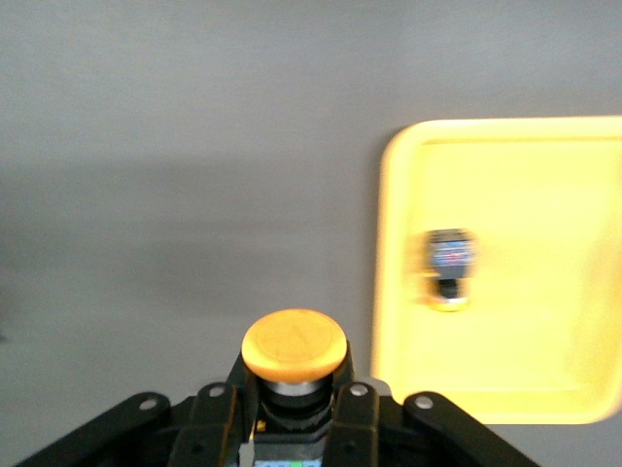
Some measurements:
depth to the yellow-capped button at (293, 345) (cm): 13.5
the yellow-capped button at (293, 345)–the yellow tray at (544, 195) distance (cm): 31.3
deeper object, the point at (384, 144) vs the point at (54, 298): point at (54, 298)
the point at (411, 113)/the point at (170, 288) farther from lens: point at (170, 288)
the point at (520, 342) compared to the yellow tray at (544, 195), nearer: yellow tray at (544, 195)
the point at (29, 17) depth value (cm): 30.4
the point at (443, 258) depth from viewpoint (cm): 33.7
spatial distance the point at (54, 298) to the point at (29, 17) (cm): 27.2
